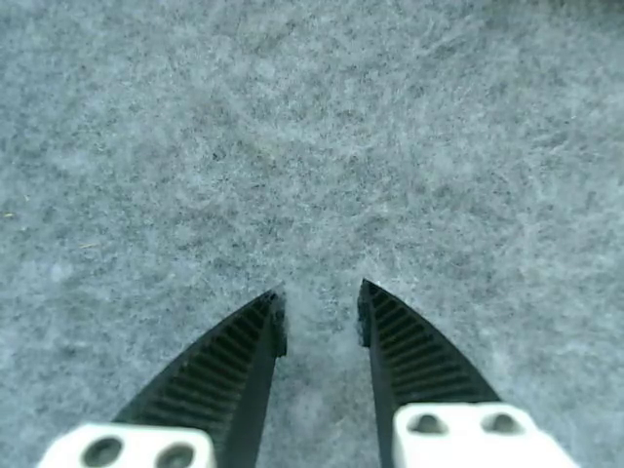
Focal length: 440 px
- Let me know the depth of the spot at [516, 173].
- 0.129 meters or so.
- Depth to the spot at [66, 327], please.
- It's about 0.132 meters away.
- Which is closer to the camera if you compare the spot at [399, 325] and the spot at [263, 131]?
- The spot at [399, 325] is closer.
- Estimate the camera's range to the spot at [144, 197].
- About 0.135 meters from the camera.
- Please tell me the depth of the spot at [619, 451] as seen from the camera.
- Somewhere near 0.120 meters.
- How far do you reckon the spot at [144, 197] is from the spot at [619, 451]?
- Approximately 0.154 meters.
